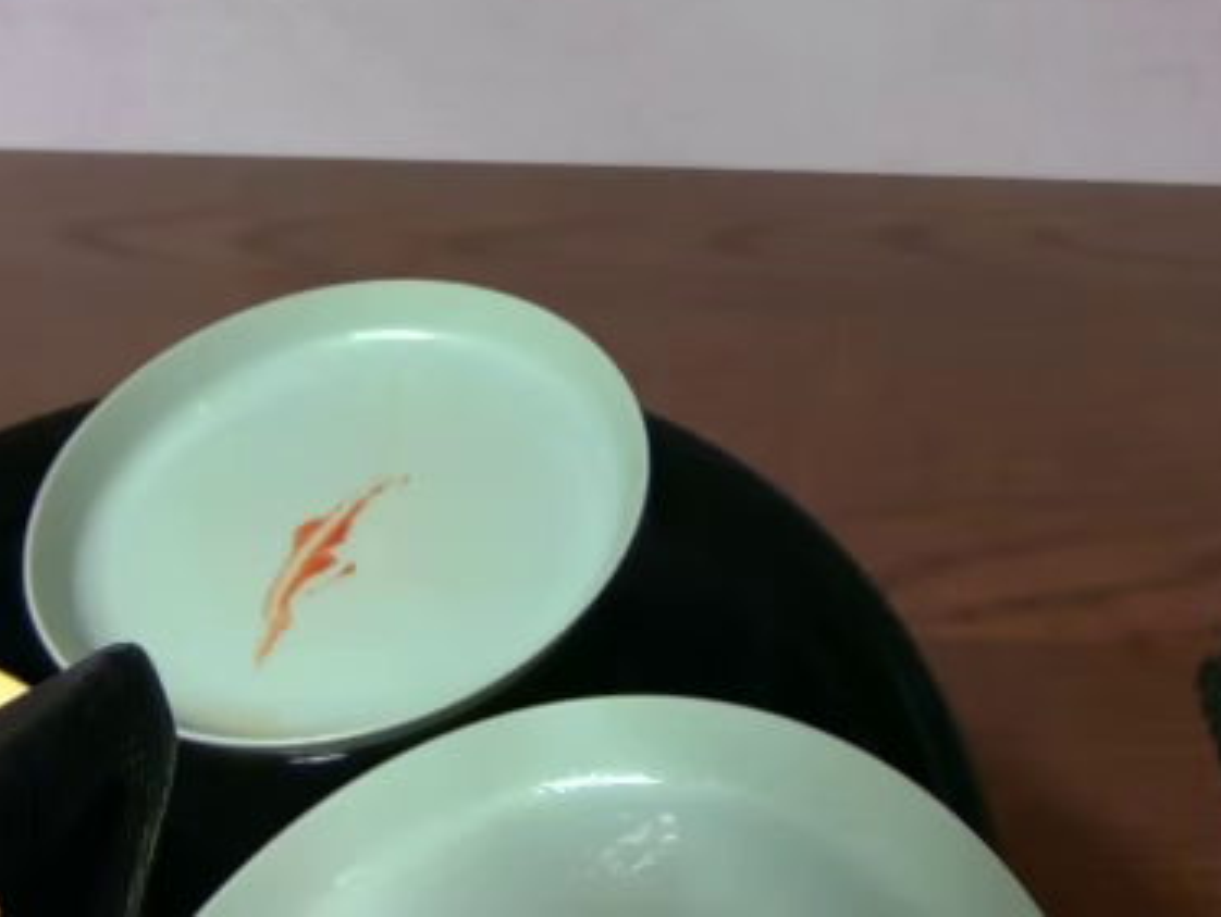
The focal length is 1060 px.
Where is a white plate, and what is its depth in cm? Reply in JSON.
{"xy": [403, 412], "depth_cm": 36.1}
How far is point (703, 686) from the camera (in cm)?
29.3
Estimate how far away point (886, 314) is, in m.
0.476
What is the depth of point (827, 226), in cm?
55.1
